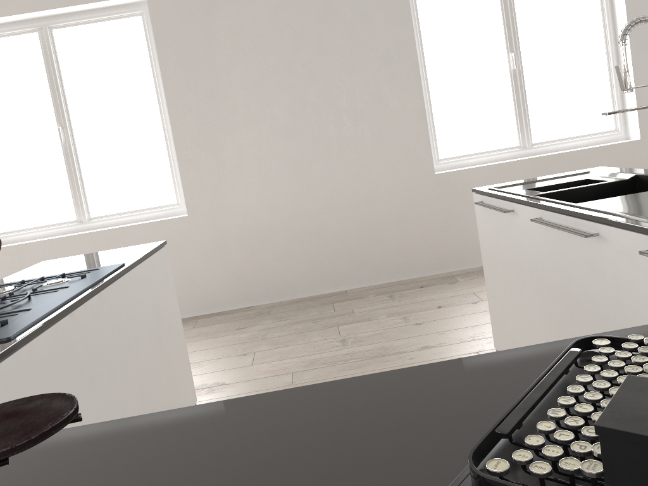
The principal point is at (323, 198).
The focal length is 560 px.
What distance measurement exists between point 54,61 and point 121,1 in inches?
29.5

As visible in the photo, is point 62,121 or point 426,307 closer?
point 426,307

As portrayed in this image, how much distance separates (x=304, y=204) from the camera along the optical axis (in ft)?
15.0

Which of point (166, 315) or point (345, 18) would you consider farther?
point (345, 18)

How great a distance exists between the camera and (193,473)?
578 mm

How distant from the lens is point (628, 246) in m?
1.40

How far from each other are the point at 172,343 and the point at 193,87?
8.43 ft

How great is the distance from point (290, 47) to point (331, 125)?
2.29ft

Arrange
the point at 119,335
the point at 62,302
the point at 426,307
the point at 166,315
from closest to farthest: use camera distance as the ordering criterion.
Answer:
the point at 62,302, the point at 119,335, the point at 166,315, the point at 426,307

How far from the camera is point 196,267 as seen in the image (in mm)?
4582

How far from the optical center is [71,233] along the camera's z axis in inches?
185

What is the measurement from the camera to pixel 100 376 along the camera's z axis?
64.0 inches

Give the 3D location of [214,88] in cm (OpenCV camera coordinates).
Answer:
(-87, -87, 447)

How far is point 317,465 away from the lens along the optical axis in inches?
21.8

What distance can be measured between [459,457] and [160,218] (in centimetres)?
446

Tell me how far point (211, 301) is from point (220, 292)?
0.34 ft

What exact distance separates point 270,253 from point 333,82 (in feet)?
4.86

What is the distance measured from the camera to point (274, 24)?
445 centimetres

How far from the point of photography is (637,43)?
15.0ft

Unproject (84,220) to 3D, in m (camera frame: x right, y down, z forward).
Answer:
(-2.00, 0.19, 4.67)

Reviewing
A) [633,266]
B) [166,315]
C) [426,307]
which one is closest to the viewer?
[633,266]

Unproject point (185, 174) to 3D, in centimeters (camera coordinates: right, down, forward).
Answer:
(-112, -19, 452)

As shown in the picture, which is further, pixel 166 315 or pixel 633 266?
pixel 166 315
